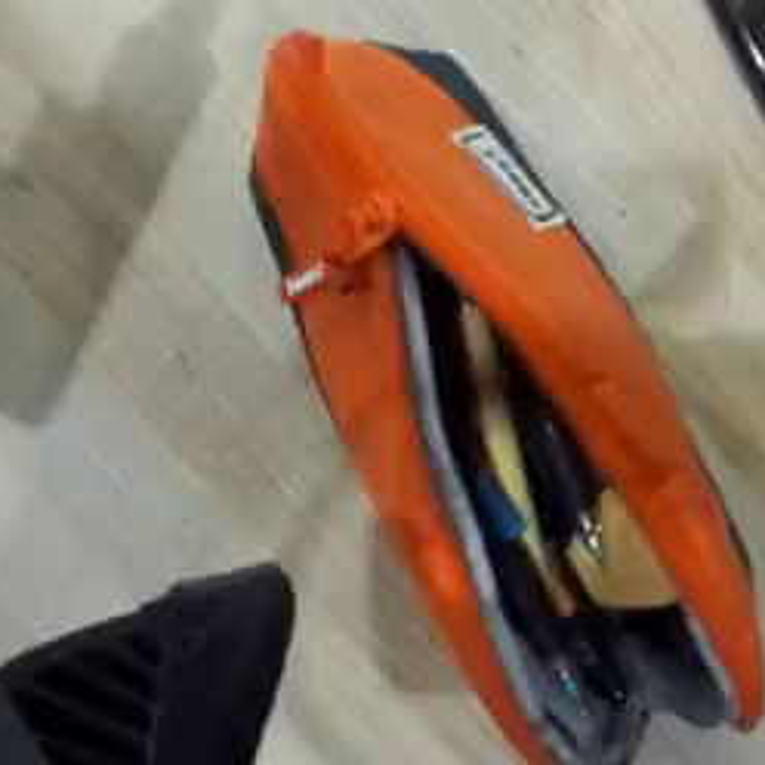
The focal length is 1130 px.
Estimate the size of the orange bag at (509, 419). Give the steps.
Actual span ~ 21.3 cm
Opposite edges: (332, 42), (646, 712)
Span in pixels = sqrt((646 - 332)**2 + (712 - 42)**2) = 740 px
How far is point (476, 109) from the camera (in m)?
0.340
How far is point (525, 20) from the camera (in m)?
0.357
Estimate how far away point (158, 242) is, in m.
0.367
